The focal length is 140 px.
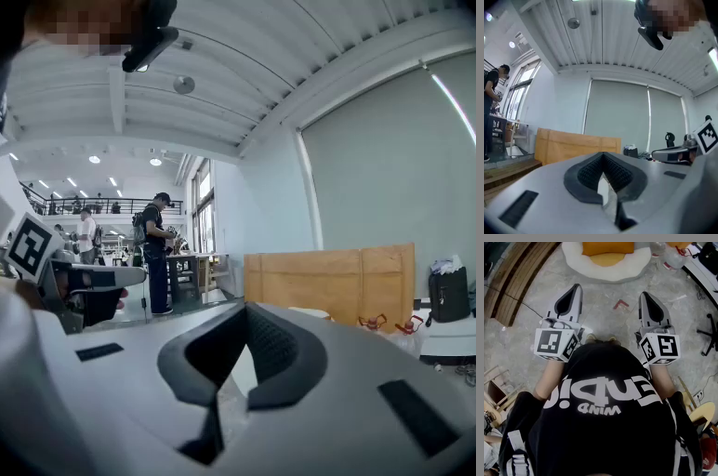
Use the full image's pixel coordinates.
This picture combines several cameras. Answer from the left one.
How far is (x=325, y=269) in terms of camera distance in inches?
44.90

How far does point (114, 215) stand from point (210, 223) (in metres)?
5.39

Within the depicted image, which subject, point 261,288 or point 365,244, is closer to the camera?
point 365,244

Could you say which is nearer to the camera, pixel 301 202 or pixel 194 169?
pixel 301 202

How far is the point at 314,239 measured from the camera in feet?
4.34

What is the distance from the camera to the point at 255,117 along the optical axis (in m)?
1.63

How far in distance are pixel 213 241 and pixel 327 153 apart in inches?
144.69

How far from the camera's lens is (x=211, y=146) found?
6.602ft

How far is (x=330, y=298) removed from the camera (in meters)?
1.08

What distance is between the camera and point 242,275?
7.363 ft

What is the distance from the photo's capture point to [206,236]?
4856 millimetres

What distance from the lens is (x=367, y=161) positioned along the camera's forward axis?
0.90 metres

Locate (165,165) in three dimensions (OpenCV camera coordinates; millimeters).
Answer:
(-3891, -3816, 6424)

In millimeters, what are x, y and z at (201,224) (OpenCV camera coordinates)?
(-1439, -523, 5366)

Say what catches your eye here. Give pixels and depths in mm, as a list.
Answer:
- wooden crate (337, 284): 1038 mm

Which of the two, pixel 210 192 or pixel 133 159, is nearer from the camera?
pixel 210 192

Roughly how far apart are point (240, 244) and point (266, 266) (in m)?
0.80

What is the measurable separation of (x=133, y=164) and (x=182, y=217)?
382.4 cm
